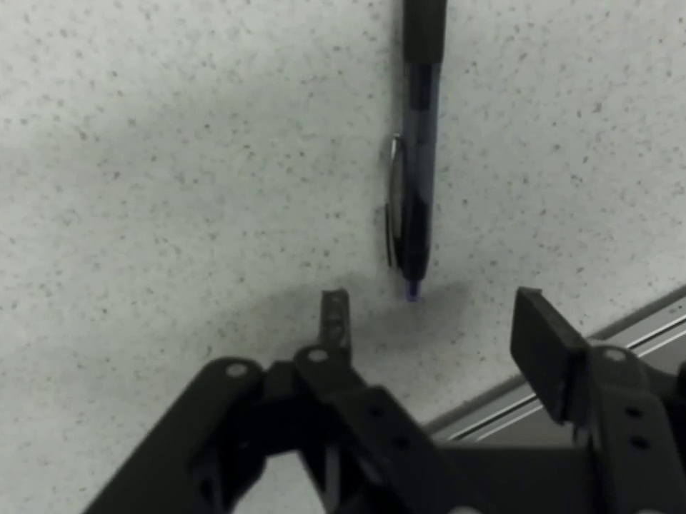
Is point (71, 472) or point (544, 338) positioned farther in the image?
point (71, 472)

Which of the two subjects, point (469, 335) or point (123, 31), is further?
point (469, 335)

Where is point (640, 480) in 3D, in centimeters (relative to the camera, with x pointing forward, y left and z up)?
(7.7, -4.3, -3.3)

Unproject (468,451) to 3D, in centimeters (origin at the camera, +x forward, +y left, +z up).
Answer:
(9.5, -2.3, -3.5)

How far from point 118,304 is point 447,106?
12.7 cm

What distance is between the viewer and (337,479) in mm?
104

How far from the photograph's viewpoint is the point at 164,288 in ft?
0.585

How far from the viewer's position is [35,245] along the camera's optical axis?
0.543 feet

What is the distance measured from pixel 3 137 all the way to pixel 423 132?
0.397ft

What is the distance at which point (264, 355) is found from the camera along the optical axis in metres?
0.197

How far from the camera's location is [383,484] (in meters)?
0.079

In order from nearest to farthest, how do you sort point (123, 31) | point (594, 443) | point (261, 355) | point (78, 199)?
point (594, 443)
point (123, 31)
point (78, 199)
point (261, 355)

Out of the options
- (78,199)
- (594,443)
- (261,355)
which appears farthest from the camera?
(261,355)

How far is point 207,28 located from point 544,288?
145 millimetres

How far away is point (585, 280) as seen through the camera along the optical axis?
0.651 feet

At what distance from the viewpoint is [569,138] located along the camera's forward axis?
0.559 feet

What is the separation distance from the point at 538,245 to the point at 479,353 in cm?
5.0

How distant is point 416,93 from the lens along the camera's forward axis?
150mm

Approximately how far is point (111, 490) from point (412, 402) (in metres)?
0.151

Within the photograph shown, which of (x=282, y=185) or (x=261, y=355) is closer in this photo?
(x=282, y=185)

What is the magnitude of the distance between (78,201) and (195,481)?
0.108m

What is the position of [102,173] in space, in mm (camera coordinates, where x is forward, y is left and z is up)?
(157, 73, 25)

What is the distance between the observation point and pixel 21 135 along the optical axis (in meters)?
0.149
